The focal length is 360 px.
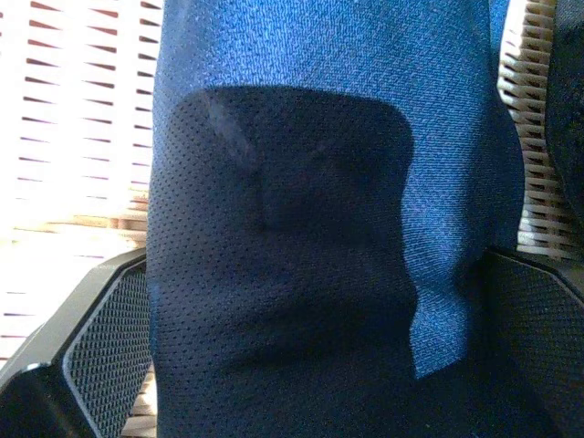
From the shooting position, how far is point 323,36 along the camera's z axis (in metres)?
0.083

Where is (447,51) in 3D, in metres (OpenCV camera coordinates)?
(0.044, -0.048, 0.099)

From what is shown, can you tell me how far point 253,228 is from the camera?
7.7 cm

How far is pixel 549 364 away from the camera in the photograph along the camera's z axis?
81mm

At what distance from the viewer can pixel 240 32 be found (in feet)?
0.257

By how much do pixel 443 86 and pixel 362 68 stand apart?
2.7cm

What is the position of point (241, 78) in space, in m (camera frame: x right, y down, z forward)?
(-0.011, -0.031, 0.077)

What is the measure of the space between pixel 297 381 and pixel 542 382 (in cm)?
5.8

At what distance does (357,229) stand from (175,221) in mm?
41

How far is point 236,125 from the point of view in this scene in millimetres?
77

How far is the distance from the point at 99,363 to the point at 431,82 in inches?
4.10

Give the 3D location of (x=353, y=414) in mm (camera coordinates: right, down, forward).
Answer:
(13, 41, 76)

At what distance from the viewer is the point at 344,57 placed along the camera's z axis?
0.277ft

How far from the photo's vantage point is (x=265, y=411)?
0.072 metres

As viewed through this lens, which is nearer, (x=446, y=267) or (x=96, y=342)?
(x=96, y=342)

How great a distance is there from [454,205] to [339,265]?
4.1cm

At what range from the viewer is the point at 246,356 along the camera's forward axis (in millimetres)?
73

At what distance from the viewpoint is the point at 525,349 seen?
0.287 feet

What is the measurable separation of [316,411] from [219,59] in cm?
7.8
